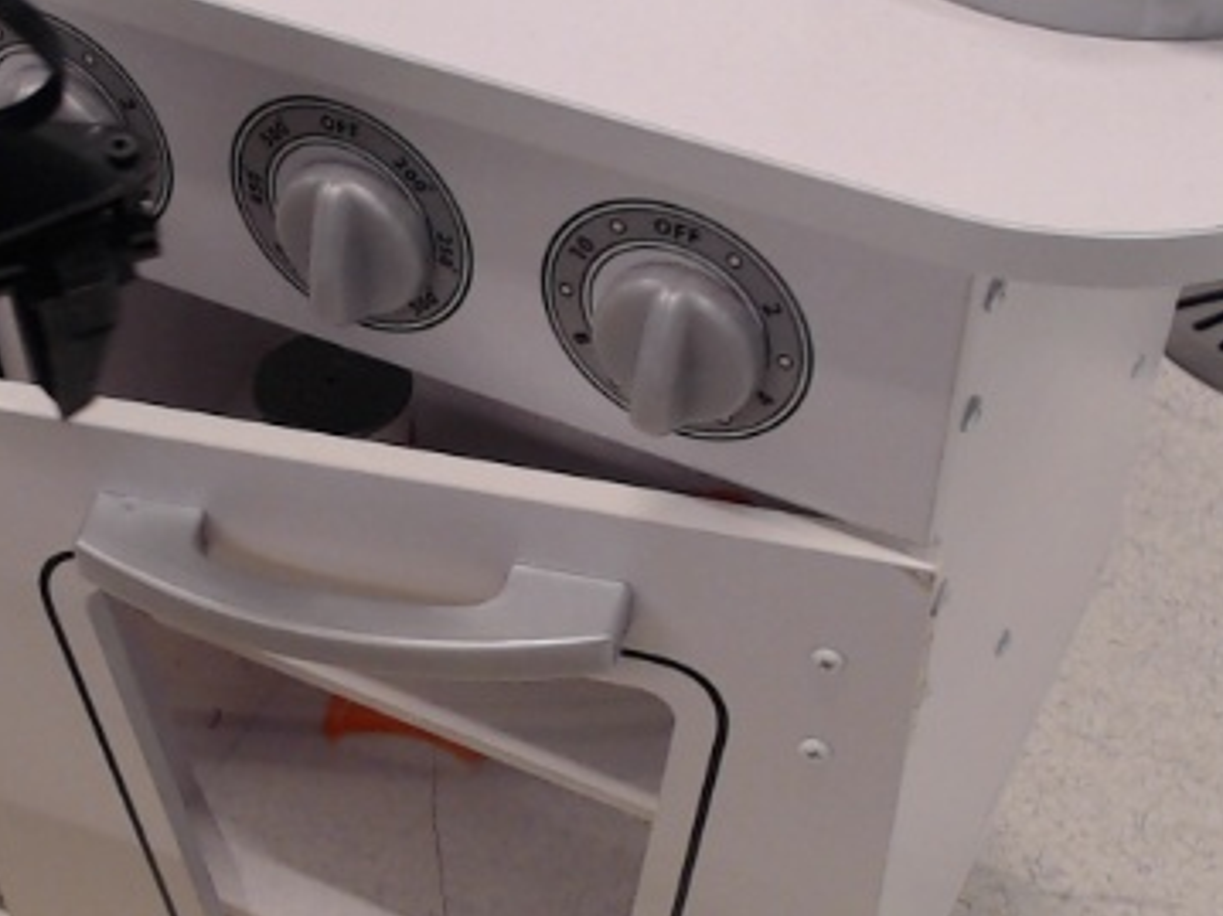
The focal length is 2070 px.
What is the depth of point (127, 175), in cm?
37.4
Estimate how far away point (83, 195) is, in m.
0.372
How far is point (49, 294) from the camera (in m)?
0.383
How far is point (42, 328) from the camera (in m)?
0.390
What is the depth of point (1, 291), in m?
0.392
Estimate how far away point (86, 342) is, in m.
0.401
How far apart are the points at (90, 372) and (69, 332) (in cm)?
1.9
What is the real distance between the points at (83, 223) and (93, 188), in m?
0.011
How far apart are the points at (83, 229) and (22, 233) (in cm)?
1.5
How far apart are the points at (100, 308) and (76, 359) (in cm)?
1.8
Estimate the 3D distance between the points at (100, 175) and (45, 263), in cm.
2.2
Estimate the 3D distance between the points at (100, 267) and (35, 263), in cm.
1.3
